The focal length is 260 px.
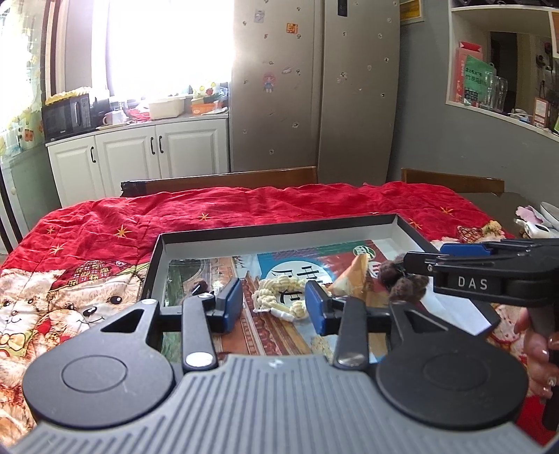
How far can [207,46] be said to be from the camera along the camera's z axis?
1.606 metres

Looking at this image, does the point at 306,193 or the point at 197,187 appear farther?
the point at 197,187

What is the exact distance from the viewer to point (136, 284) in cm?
26.8

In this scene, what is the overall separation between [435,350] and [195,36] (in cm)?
219.2

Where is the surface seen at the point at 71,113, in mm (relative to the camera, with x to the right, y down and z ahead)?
(-1380, -730, 1224)

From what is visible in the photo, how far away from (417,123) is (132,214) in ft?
4.684

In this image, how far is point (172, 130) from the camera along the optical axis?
4.814 feet

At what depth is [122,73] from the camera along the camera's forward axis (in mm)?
1557

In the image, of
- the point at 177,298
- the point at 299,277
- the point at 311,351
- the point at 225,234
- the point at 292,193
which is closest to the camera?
the point at 311,351

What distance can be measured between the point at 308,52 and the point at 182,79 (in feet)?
3.641

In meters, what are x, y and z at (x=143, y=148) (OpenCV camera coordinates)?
(-0.856, -0.472, 1.474)

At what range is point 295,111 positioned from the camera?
1.216m

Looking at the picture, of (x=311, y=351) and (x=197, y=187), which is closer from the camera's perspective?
(x=311, y=351)

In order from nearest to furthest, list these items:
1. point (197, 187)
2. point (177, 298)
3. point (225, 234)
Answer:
point (177, 298) → point (225, 234) → point (197, 187)

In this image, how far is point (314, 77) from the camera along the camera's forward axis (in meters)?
1.144

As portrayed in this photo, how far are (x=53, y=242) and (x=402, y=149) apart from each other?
1.623m

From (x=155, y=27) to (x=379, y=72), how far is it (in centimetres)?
168.3

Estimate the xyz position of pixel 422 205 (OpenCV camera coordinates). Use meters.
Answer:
(0.295, -0.033, 0.469)

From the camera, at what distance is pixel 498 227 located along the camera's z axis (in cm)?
37.1

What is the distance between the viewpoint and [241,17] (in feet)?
3.053

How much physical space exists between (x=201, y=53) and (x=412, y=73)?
1.490 metres

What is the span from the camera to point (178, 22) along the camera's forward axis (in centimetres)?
146.4

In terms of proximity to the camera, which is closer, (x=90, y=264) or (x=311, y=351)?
(x=311, y=351)
